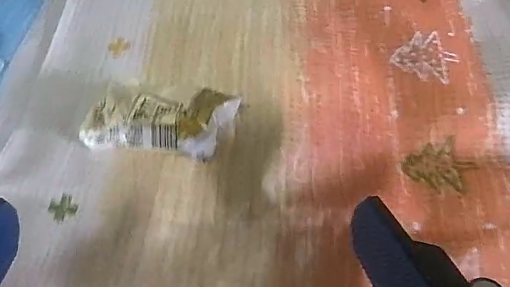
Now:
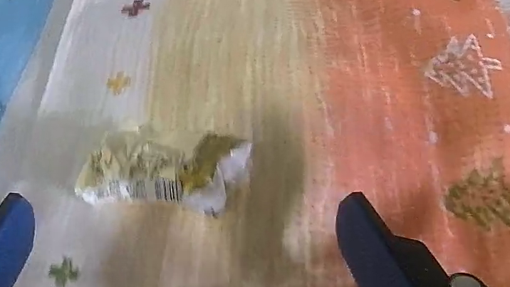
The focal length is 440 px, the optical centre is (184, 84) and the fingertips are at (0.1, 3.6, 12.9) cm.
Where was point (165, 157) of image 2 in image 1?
[165, 106]
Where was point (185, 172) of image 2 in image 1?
[184, 117]
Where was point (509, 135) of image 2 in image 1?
[461, 117]
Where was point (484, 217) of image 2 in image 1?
[435, 182]
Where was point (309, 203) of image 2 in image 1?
[285, 156]
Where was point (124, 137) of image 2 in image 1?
[127, 89]
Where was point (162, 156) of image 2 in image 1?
[161, 105]
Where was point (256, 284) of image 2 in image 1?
[238, 221]
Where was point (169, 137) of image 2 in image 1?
[167, 90]
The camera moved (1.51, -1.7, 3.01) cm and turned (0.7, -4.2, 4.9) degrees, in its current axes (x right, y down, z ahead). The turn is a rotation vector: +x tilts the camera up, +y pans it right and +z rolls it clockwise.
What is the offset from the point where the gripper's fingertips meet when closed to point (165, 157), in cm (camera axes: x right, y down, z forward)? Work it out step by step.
Match in image 1: (165, 106)
Lens distortion: small
With the camera's turn undone = (165, 106) rotated by (-0.7, 4.2, -4.9) degrees = (199, 112)
Disparity in y = 112 - 157 = -45 px
Pixels from centre = 112 - 84 = 28 px
Depth = (focal length * move down - pixels from centre * move ahead) / disparity = (440 * (-1.7) - 28 * 3.01) / (-45) = (-748 - 84.28) / (-45) = -832.28 / (-45) = 18.5 cm
Right of the camera = (x - centre x) * depth / focal length = (165 - 184) * 18.5 / 440 = -0.8 cm
Down from the camera = (y - centre y) * depth / focal length = (157 - 84) * 18.5 / 440 = 3.1 cm
Offset = (right, down, depth) - fingertips = (-0.8, 3.1, 18.5) - (0.1, 3.6, 12.9) = (-0.9, -0.5, 5.6) cm
Is that point where the fingertips would close? no
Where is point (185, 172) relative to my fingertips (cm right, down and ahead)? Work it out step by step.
Match in image 1: (184, 117)
Lens distortion: small
With the camera's turn undone = (184, 117) rotated by (-0.7, 4.2, -4.9) degrees = (219, 121)
Disparity in y = 121 - 172 = -51 px
Pixels from centre = 121 - 84 = 37 px
Depth = (focal length * move down - pixels from centre * move ahead) / disparity = (440 * (-1.7) - 37 * 3.01) / (-51) = (-748 - 111.37) / (-51) = -859.37 / (-51) = 16.9 cm
Right of the camera = (x - centre x) * depth / focal length = (185 - 184) * 16.9 / 440 = 0.0 cm
Down from the camera = (y - centre y) * depth / focal length = (172 - 84) * 16.9 / 440 = 3.4 cm
Offset = (right, down, depth) - fingertips = (0.0, 3.4, 16.9) - (0.1, 3.6, 12.9) = (-0.1, -0.2, 4.0) cm
Is that point where the fingertips would close? no
